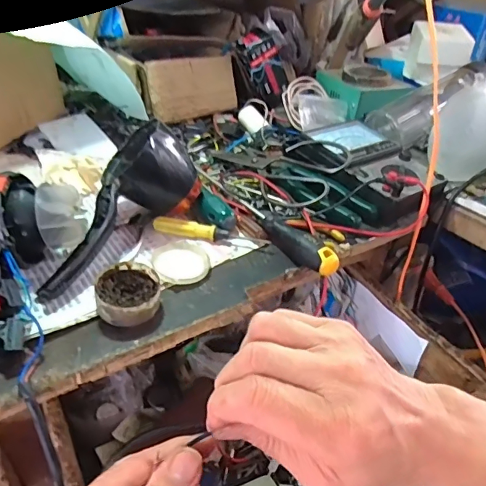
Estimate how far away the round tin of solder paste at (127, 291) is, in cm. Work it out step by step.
Edges: (94, 294), (160, 294)
Actual span parallel to the image plane ≈ 5.7 cm
Span in pixels = 160 - 94 = 66 px
Focal length ≈ 450 px
Distance from the camera = focal length * actual span / span in pixels = 450 * 5.7 / 66 = 38.9 cm
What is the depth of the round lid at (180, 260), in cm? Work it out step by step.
Edges: (151, 262), (210, 262)
Actual span parallel to the image plane ≈ 5.8 cm
Span in pixels = 210 - 151 = 59 px
Distance from the camera = focal length * actual span / span in pixels = 450 * 5.8 / 59 = 44.2 cm
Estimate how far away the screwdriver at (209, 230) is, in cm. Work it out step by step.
Edges: (153, 221), (254, 241)
Actual span parallel to the image plane ≈ 10.9 cm
Span in pixels = sqrt((254 - 153)^2 + (241 - 221)^2) = 103 px
Distance from the camera = focal length * actual span / span in pixels = 450 * 10.9 / 103 = 47.6 cm
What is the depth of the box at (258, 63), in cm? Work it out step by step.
Edges: (249, 32), (276, 107)
Actual span parallel to the image plane ≈ 12.3 cm
Span in pixels = sqrt((276 - 249)^2 + (107 - 32)^2) = 80 px
Distance from the camera = focal length * actual span / span in pixels = 450 * 12.3 / 80 = 69.2 cm
